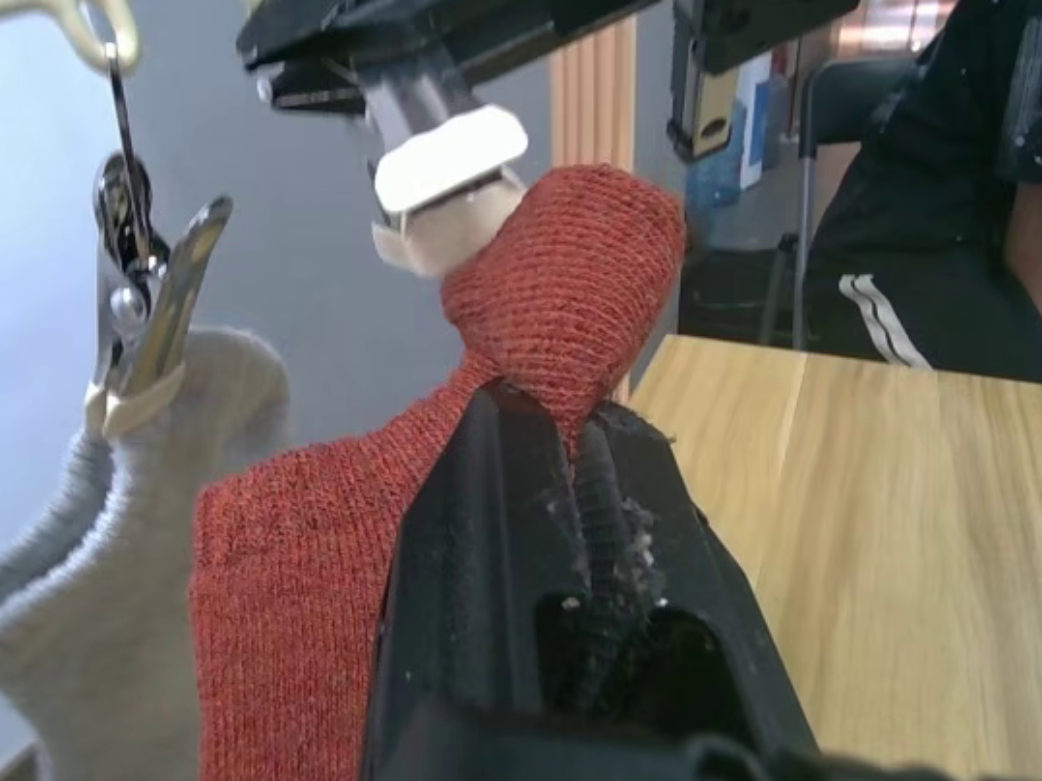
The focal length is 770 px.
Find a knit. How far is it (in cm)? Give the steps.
Position in the image: (555, 306)
Edges: (201, 780), (576, 169)
Apparent size = √((576 − 201)² + (780 − 169)²) = 717 px
Real size ≈ 9.1 cm
Depth = focal length × real size / apparent size = 770 × 9.1 / 717 = 9.8 cm
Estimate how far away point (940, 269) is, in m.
0.911
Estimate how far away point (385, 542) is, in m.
0.098
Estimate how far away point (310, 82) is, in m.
0.120
